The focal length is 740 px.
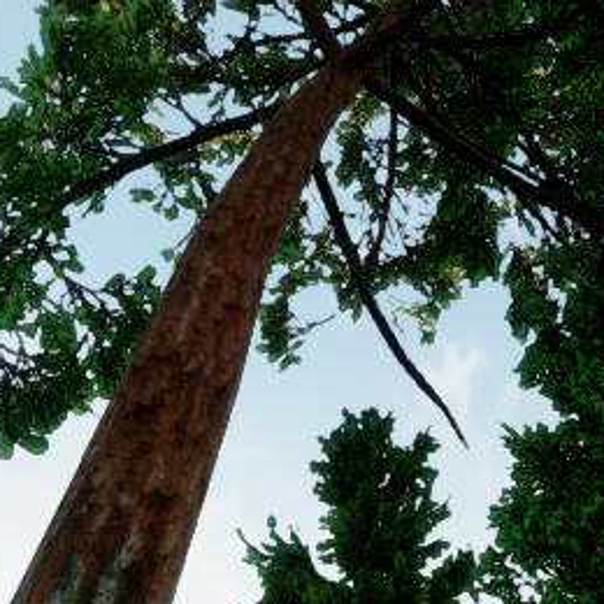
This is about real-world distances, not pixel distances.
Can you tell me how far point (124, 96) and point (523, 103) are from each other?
41.3ft

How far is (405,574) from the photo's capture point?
38.9ft

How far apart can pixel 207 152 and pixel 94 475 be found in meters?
21.9

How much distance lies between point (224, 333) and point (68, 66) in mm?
7475

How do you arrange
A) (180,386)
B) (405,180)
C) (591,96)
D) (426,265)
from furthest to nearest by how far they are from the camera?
(405,180)
(426,265)
(591,96)
(180,386)

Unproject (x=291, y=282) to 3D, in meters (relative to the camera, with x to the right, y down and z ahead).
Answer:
(-0.20, -0.65, 25.73)

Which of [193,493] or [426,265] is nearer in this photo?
[193,493]

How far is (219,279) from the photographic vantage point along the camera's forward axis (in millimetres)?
9183

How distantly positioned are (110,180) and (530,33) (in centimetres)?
1132

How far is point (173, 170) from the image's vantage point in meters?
18.2

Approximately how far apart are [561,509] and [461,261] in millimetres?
12042

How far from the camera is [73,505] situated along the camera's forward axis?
6.41 m

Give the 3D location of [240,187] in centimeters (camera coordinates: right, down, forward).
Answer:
(-83, -169, 1134)

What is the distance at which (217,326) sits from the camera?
8.40 metres

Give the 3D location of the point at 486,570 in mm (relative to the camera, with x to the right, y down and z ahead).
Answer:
(3657, 5267, 14012)

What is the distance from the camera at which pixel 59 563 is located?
19.3 ft

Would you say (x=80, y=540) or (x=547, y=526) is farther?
(x=547, y=526)

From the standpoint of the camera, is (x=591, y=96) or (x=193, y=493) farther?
(x=591, y=96)

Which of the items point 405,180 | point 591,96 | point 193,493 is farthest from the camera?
point 405,180

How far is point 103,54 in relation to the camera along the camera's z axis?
14212 mm

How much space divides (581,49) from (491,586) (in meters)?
14.6

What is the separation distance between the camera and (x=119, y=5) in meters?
24.0

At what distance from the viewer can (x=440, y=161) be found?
22750 millimetres
